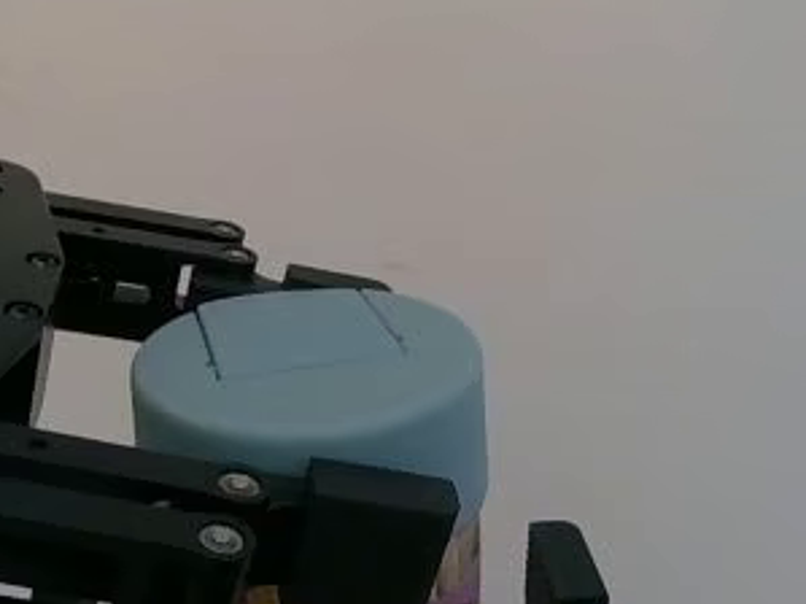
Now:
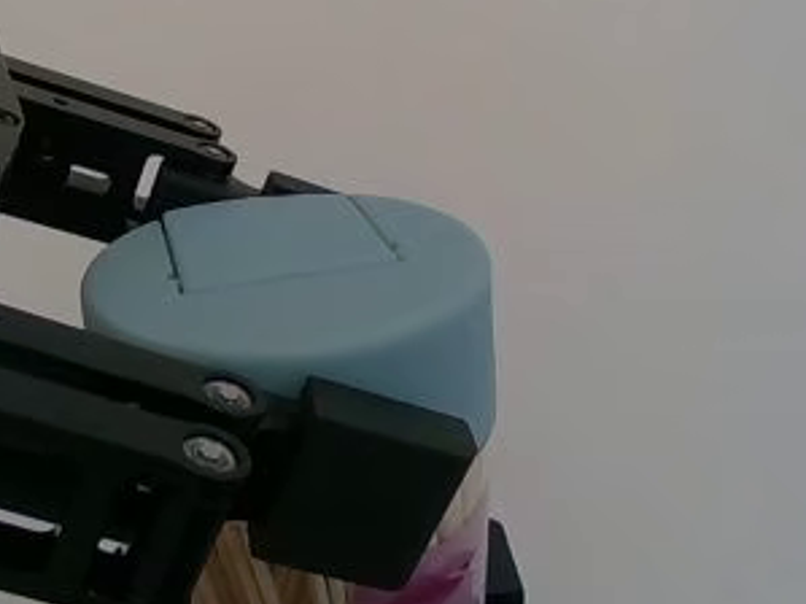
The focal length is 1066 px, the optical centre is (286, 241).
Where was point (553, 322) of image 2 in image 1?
[618, 353]
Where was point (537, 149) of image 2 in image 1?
[584, 186]
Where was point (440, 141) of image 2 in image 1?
[490, 188]
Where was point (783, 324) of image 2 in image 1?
out of view
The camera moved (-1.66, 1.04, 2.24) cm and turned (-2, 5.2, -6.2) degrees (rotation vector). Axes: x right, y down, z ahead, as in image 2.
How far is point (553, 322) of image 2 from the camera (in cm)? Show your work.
Same point in image 1: (618, 353)
Lens distortion: small
With the camera's turn undone = (618, 353) rotated by (2, -5.2, 6.2) degrees = (502, 342)
Parallax in x = 502 - 553 = -51 px
Pixels from centre = 502 - 286 = 216 px
Depth = (focal length * move right - pixels from centre * move ahead) / parallax = (1066 * (-1.66) - 216 * 2.24) / (-51) = (-1769.56 - 483.84) / (-51) = -2253.4 / (-51) = 44.2 cm
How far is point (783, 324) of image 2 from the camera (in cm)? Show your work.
Same point in image 1: out of view, so can't triangulate
Depth by eye ≈ 39.4 cm
